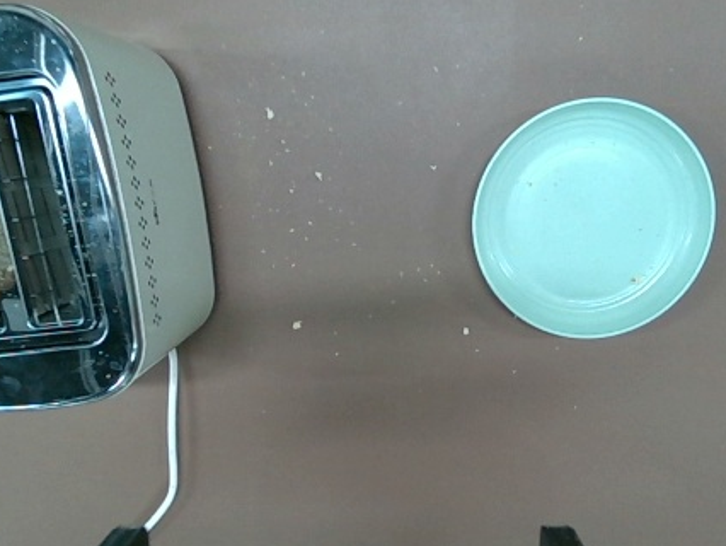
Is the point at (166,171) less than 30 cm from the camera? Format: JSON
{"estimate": false}
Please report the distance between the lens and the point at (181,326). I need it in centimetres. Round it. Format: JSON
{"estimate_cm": 51}
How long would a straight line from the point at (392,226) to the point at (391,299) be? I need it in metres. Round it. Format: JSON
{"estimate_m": 0.06}
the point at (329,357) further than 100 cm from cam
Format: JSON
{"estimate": false}
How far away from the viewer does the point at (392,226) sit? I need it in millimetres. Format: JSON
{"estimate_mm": 572}
